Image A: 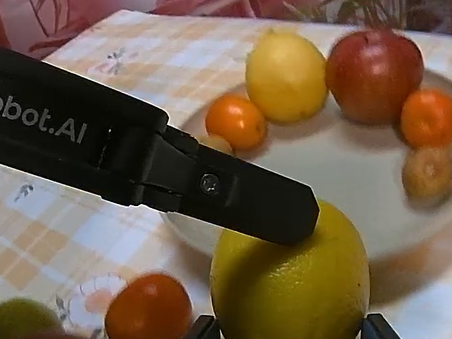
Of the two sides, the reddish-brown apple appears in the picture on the right.
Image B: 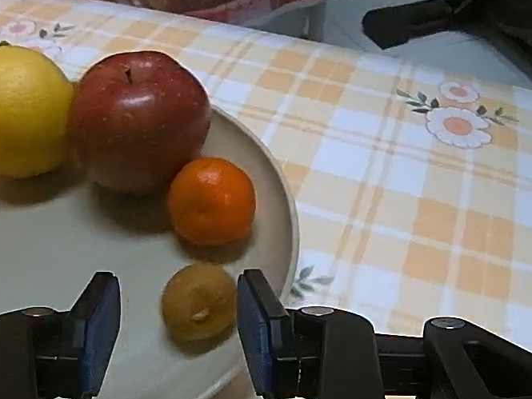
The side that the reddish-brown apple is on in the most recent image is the left.
